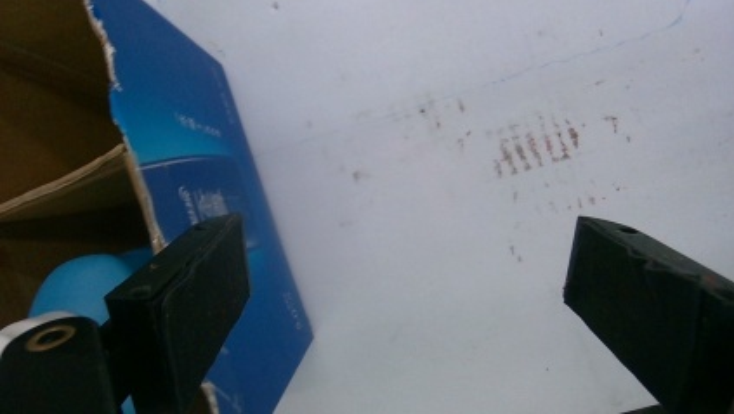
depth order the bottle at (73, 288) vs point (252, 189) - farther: Point (252, 189)
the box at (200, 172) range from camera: 0.214 metres
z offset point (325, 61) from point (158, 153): 0.135 metres
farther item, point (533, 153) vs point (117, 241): Point (533, 153)
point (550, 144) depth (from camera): 0.308 metres
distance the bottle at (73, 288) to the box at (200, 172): 0.083 metres
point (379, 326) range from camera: 0.323 metres
